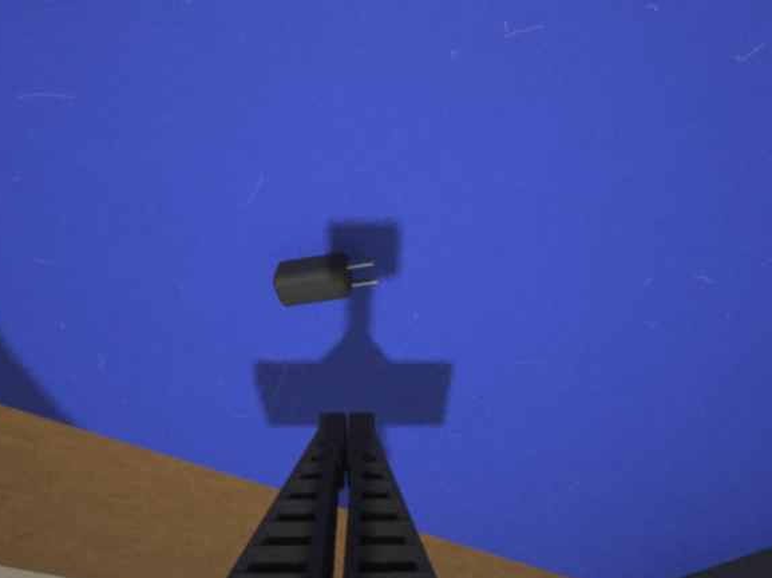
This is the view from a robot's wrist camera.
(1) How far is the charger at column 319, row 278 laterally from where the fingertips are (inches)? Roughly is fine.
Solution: left 1 inch
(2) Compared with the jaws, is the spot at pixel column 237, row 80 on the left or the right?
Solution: left
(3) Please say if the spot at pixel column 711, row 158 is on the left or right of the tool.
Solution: right
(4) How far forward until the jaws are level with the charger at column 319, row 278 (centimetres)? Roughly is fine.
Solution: 12 centimetres
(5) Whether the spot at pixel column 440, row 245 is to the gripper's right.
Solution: yes
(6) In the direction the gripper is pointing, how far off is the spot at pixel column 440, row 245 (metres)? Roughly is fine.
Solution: 0.14 metres
